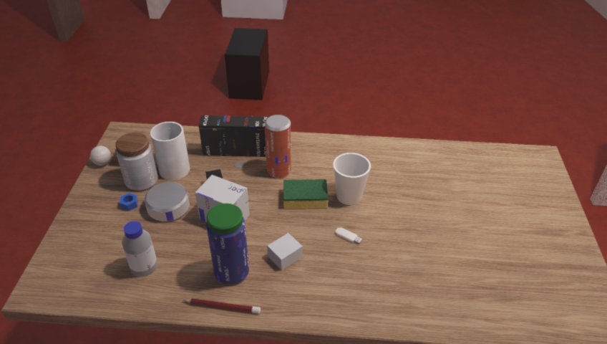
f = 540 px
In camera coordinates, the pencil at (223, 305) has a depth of 923 millimetres.
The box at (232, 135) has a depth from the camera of 1190 millimetres.
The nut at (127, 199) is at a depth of 1115 millimetres.
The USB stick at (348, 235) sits 1045 millimetres from the camera.
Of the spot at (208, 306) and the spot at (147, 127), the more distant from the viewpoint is the spot at (147, 127).
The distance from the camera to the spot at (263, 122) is 1183 millimetres.
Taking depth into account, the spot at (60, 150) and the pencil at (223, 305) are 1781 millimetres apart.
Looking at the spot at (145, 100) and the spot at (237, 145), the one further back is the spot at (145, 100).
